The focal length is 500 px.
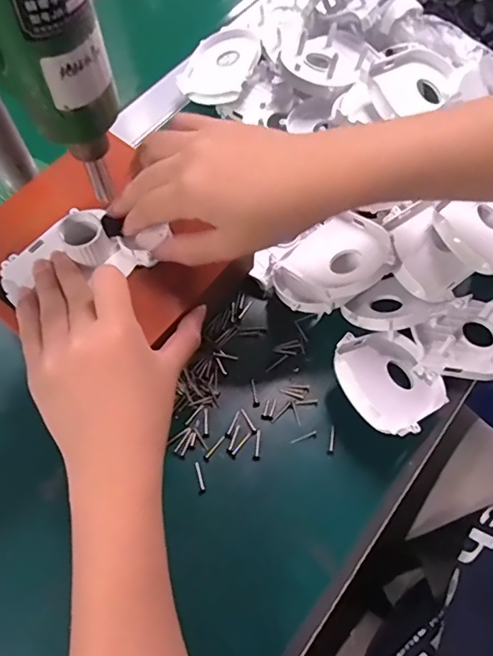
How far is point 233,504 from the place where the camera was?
32.8cm

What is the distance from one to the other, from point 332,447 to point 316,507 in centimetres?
4.1

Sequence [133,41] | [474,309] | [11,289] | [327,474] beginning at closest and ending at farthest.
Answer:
1. [11,289]
2. [327,474]
3. [474,309]
4. [133,41]

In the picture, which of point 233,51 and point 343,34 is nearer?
point 343,34

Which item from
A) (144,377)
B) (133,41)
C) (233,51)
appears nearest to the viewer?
(144,377)

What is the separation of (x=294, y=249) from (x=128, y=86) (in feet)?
2.751

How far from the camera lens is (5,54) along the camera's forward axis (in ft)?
0.648

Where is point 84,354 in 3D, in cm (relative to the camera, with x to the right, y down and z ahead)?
(-8.4, 1.4, 25.7)

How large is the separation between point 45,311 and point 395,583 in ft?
1.404

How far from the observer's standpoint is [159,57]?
1.018 metres

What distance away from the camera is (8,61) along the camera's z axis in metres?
0.201

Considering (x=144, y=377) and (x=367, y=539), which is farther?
(x=367, y=539)

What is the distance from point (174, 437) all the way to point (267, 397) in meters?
0.072

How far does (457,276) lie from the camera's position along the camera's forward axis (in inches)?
14.37

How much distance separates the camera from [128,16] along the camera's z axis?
95.6 centimetres

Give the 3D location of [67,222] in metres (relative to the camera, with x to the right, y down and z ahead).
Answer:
(-0.111, -0.065, 0.308)

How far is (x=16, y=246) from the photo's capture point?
0.325 metres

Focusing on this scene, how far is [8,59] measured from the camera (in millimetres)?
199

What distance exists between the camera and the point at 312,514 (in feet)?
1.085

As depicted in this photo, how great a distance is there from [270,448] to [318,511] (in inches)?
2.02

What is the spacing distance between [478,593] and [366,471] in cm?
10.2

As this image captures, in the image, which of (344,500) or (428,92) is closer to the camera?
(344,500)

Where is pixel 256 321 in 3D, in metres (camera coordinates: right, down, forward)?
(0.008, -0.005, 0.385)
